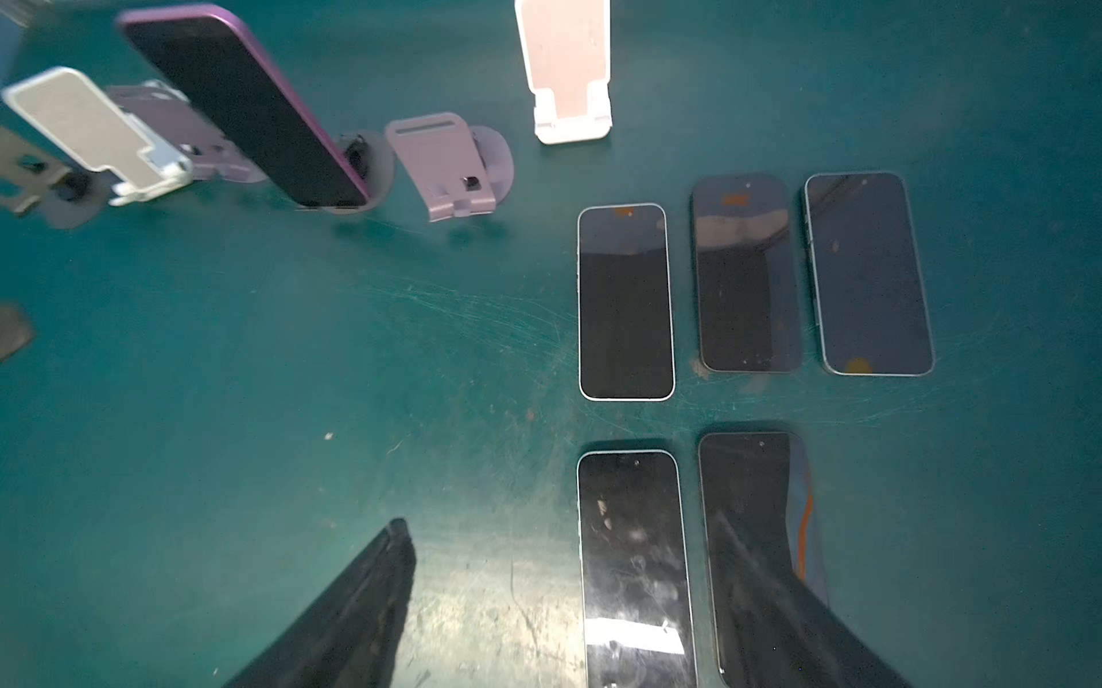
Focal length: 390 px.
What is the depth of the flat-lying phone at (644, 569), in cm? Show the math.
Physical span ~ 7.1 cm
Edge pixels: (582, 573), (685, 567)
Span in pixels = sqrt((685 - 582)**2 + (573 - 567)**2) = 103 px
Distance = focal length * physical span / span in pixels = 390 * 7.1 / 103 = 26.9 cm
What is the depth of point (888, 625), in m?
0.244
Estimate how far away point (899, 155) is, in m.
0.309
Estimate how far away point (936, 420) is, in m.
0.266
